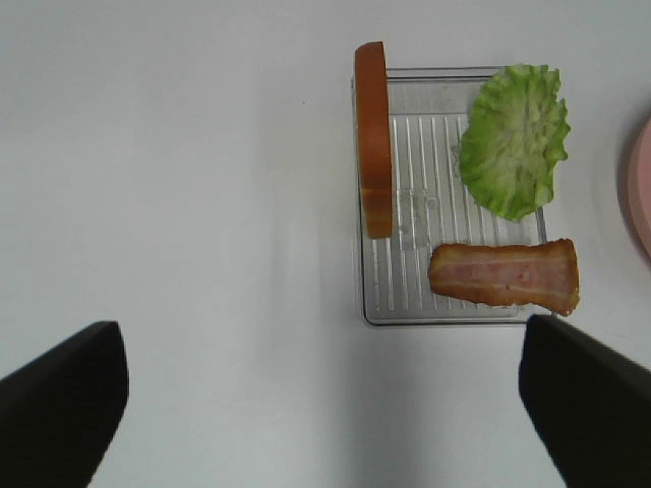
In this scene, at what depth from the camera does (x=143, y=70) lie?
436 millimetres

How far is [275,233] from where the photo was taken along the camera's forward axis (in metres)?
0.402

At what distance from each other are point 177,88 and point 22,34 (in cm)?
14.7

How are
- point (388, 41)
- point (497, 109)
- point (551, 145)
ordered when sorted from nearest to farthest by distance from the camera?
1. point (551, 145)
2. point (497, 109)
3. point (388, 41)

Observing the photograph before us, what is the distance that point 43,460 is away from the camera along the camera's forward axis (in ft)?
0.286

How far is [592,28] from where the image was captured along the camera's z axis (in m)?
0.460

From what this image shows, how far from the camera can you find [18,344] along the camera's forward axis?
374mm

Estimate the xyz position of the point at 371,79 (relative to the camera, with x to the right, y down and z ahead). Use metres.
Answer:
(0.029, -0.085, 0.300)

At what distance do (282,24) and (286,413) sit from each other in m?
0.328

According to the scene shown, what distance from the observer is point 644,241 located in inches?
15.53

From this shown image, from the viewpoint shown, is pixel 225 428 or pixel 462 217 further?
pixel 462 217

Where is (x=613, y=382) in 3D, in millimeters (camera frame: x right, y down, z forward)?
(50, 28, 88)

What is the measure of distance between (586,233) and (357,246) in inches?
7.34

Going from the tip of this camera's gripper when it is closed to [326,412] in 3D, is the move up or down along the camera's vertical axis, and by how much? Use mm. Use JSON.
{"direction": "down", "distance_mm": 107}

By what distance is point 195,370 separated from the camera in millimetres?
372

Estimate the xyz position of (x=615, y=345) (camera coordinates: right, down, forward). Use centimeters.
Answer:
(22.4, 9.5, 38.8)

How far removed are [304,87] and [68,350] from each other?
1.205 ft

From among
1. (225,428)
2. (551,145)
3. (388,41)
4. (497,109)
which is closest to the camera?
(551,145)

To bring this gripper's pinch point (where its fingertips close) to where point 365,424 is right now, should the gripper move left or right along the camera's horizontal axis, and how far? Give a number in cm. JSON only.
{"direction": "right", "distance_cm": 3.1}

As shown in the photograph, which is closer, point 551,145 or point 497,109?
point 551,145

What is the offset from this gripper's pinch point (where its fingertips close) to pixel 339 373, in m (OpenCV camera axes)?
(0.012, 0.082, 0.255)

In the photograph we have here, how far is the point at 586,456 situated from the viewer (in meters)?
0.097

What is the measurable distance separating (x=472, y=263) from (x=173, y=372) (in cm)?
24.1

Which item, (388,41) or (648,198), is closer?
(648,198)

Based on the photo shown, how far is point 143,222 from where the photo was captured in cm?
40.1

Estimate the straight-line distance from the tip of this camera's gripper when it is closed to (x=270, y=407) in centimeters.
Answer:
27.0

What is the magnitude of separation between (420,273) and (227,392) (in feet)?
0.564
